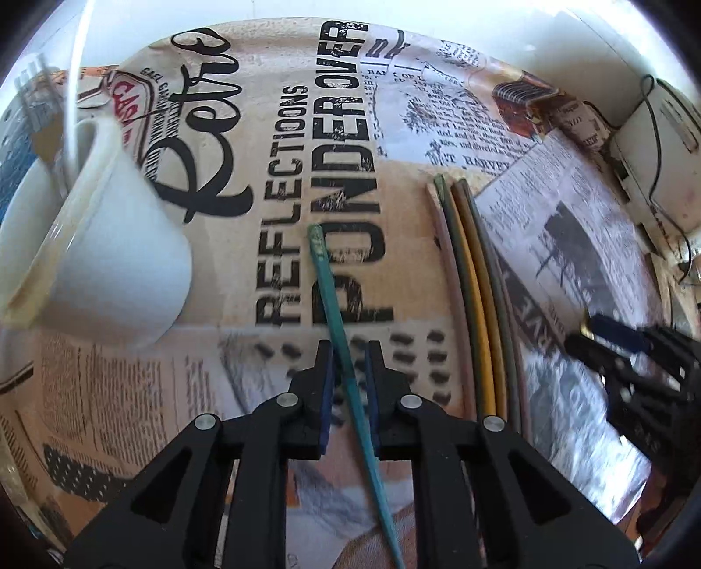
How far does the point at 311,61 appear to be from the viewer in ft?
0.663

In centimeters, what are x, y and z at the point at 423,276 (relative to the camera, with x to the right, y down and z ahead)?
(3.9, -0.3, 14.4)

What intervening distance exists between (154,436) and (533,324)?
23.4 cm

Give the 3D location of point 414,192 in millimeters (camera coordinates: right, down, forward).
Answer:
(40, -57, 162)

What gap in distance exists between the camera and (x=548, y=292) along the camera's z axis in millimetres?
150

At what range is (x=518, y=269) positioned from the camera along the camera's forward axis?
0.153 metres

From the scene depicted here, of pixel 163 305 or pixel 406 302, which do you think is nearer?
pixel 163 305

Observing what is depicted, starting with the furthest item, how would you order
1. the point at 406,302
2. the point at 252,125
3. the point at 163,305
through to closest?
the point at 252,125 → the point at 406,302 → the point at 163,305

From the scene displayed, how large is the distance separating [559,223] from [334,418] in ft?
0.727

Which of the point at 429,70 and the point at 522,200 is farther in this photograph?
the point at 429,70

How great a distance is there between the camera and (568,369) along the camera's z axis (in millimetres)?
134

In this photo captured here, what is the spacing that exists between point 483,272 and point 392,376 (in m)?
0.091

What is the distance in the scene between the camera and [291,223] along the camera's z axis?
146mm

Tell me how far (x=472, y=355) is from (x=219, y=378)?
131 millimetres

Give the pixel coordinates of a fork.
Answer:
(40, 87)

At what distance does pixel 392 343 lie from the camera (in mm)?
130

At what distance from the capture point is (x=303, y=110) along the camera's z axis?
7.09 inches

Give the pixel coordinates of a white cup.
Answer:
(114, 262)

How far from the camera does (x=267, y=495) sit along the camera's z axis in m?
0.041

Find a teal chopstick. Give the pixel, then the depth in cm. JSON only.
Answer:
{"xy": [329, 289], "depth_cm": 13.3}
